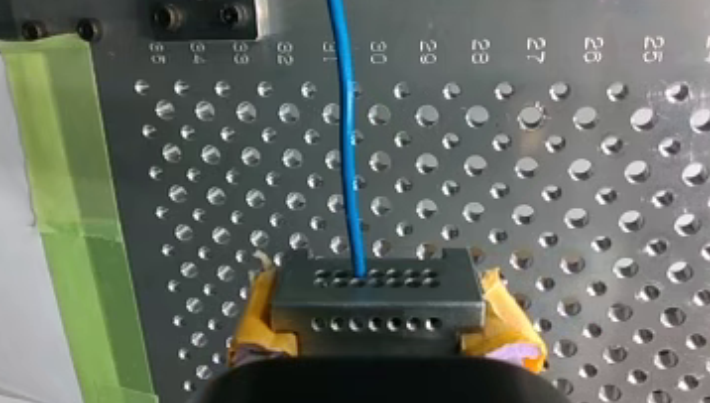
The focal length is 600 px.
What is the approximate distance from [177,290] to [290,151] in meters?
0.102

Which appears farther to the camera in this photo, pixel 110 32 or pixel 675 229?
pixel 110 32

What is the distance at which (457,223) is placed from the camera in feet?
0.829

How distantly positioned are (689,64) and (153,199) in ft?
0.773

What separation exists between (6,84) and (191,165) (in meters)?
0.102

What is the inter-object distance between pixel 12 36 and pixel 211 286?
15.1 centimetres

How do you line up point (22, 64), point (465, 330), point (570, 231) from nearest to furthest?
point (465, 330)
point (570, 231)
point (22, 64)

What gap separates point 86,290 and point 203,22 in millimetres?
166

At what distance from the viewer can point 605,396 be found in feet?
0.861

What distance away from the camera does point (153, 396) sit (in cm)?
33.9

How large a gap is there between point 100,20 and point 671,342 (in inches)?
11.02

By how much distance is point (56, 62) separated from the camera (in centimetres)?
28.2

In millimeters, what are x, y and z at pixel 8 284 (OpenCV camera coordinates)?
(-195, 47, 341)

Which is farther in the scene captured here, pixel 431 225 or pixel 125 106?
pixel 125 106

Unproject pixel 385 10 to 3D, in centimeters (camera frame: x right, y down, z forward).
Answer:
(1.2, -7.4, 23.2)

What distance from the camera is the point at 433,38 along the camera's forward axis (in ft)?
0.757

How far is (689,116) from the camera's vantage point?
8.44 inches

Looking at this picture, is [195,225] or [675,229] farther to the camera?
[195,225]

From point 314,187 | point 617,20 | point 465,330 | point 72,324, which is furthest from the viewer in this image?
point 72,324

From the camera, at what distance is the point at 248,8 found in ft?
0.795

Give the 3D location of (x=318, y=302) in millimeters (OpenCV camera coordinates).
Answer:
(-7, 19, 112)

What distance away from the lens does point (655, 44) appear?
0.210 meters

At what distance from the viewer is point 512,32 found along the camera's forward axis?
0.729ft
